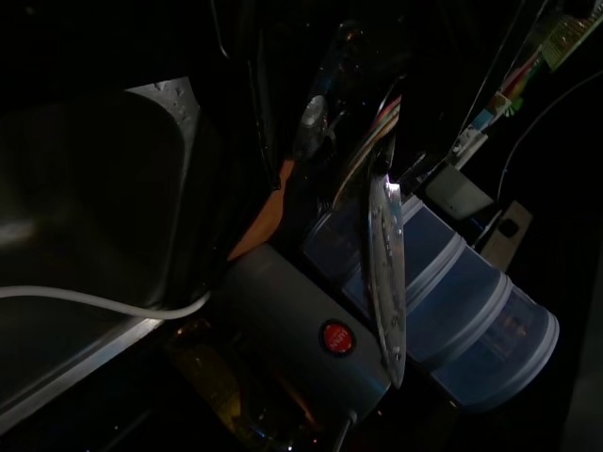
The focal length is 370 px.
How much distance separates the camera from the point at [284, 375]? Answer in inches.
18.4 inches.
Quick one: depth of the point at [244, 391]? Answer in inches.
21.2 inches.
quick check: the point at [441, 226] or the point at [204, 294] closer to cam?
The point at [204, 294].
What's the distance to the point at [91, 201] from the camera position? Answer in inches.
16.6 inches.
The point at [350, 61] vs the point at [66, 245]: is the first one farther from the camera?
No.
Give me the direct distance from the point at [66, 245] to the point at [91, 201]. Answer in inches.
3.0 inches.
